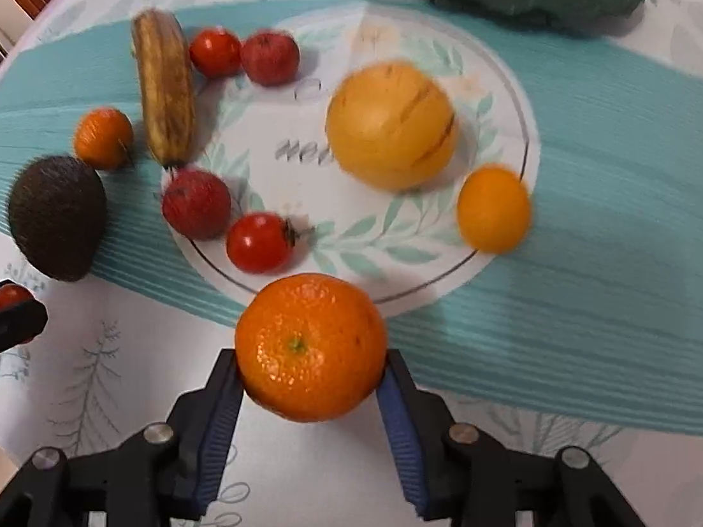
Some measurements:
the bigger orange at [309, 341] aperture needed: 4.2 cm
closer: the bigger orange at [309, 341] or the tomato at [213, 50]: The bigger orange
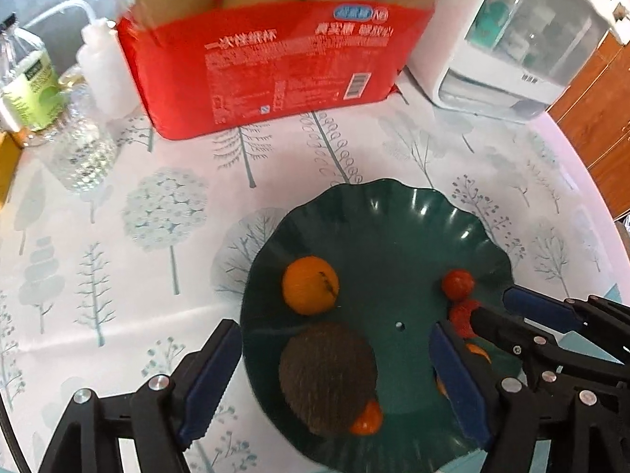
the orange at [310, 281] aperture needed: 3.8 cm
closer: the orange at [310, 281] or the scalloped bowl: The orange
